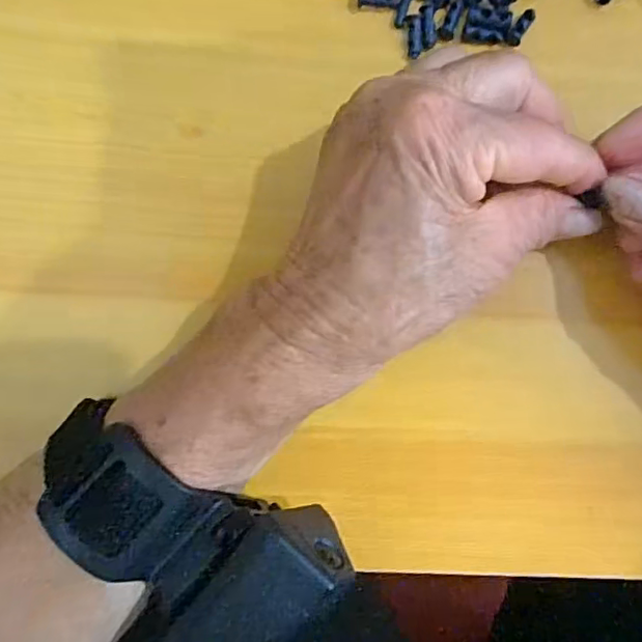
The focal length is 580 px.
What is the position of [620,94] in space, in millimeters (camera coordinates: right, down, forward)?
(125, -95, 226)

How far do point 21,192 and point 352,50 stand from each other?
5.52 inches

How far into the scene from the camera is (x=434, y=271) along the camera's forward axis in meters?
0.167

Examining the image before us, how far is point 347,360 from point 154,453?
0.207 feet

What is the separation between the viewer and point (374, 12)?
23.0 centimetres

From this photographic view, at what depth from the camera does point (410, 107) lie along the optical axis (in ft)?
0.514

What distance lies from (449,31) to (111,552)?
0.221 m

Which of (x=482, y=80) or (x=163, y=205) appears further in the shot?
(x=163, y=205)

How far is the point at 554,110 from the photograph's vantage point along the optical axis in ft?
0.609

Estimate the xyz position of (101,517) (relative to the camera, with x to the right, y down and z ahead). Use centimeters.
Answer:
(-6.2, 5.6, 17.7)

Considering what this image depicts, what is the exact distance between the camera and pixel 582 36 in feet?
0.747

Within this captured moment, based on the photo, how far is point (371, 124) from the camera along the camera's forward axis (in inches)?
6.41

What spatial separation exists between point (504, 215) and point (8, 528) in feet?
0.586

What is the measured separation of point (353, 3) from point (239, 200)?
3.68 inches

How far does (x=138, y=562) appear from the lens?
18.4 cm

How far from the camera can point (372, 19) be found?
230mm

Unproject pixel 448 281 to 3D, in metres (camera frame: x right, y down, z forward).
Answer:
(0.039, -0.012, 0.170)

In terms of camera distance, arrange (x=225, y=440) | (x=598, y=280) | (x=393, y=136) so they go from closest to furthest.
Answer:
(x=393, y=136) < (x=225, y=440) < (x=598, y=280)

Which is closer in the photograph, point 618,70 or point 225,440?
point 225,440

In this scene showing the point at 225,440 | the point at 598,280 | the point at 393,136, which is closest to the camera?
the point at 393,136

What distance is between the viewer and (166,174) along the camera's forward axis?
232 millimetres

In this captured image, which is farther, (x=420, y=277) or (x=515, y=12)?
(x=515, y=12)

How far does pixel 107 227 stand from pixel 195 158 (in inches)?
1.70
